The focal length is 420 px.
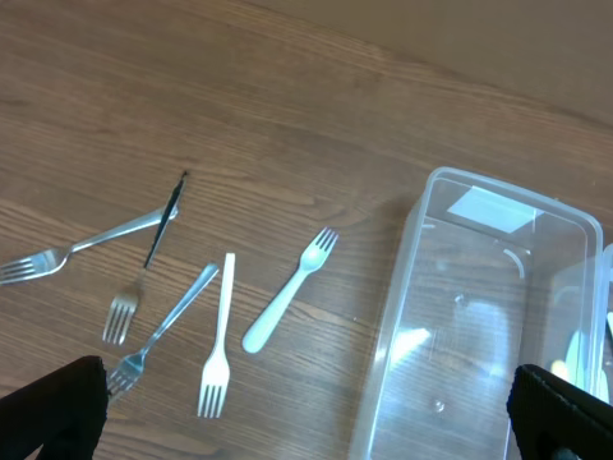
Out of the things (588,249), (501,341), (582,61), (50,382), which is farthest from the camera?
(582,61)

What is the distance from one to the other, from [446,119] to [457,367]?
1.043ft

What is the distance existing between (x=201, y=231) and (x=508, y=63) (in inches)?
17.74

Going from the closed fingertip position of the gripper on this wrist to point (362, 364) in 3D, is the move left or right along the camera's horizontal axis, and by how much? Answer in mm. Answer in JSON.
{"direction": "right", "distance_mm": 59}

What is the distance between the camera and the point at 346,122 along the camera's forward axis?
53.8 cm

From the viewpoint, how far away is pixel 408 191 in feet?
1.689

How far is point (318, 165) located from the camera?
51.3cm

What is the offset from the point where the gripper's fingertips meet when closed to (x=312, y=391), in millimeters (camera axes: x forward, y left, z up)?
(333, -6, -133)

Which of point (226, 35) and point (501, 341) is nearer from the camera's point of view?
point (501, 341)

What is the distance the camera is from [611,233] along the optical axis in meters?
0.527

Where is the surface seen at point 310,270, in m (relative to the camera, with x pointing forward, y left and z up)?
(0.466, -0.005, -0.045)

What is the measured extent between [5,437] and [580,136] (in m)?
0.685

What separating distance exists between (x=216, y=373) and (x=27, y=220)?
0.267 m

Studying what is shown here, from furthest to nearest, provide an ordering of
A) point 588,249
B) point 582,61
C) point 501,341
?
1. point 582,61
2. point 501,341
3. point 588,249

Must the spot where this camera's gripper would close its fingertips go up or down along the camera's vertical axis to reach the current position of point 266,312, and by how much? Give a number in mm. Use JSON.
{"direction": "down", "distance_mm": 55}

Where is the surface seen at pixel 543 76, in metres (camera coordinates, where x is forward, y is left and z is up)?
(0.542, -0.314, 0.204)

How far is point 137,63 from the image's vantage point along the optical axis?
0.534 metres

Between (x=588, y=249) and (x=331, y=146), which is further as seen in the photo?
(x=331, y=146)

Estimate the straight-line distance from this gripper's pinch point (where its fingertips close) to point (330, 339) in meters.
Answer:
0.363

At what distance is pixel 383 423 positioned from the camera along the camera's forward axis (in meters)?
0.425

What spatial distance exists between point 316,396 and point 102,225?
0.297 metres

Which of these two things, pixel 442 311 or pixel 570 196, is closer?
pixel 442 311

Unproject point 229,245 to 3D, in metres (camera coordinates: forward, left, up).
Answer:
(0.469, 0.087, -0.018)

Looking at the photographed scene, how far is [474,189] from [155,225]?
1.141ft

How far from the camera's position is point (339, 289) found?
1.527 ft

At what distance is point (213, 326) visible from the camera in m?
0.439

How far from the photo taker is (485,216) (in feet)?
1.541
